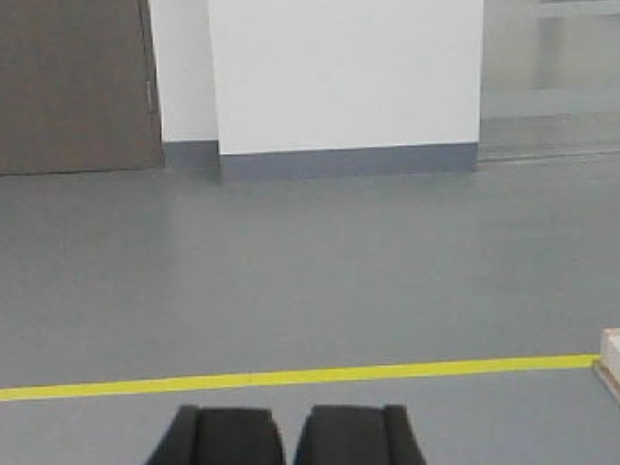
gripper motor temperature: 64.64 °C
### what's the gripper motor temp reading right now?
The gripper motor temperature is 64.64 °C.

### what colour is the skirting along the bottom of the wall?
The skirting is dark grey.

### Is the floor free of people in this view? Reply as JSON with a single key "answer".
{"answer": "yes"}

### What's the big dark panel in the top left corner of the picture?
It looks like a door.

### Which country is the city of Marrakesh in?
Marrakesh is in Morocco.

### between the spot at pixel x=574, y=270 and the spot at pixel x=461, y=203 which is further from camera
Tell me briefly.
The spot at pixel x=461, y=203 is further away.

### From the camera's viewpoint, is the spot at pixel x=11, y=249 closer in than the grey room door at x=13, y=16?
yes

